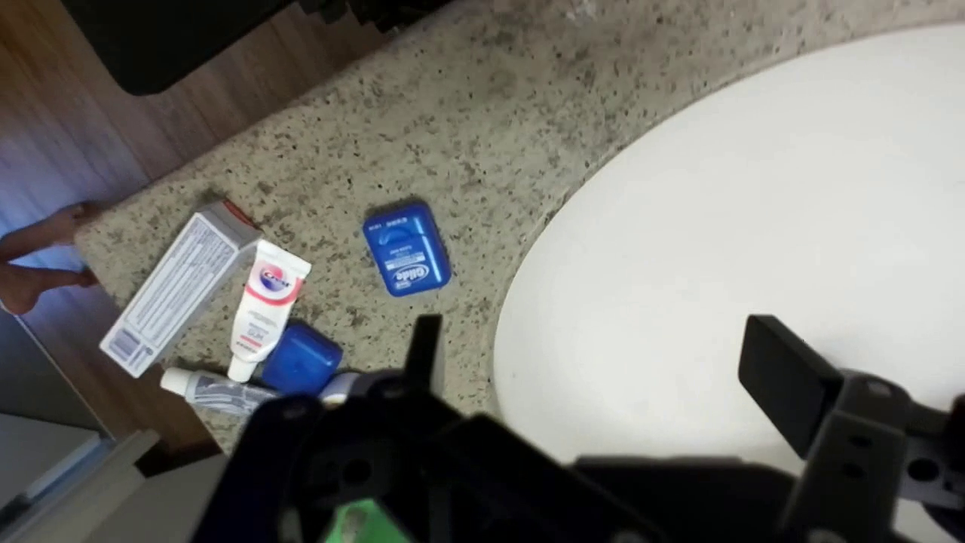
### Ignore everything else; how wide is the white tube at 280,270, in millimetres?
34 mm

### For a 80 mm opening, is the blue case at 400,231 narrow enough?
yep

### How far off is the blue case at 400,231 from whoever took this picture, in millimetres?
329 mm

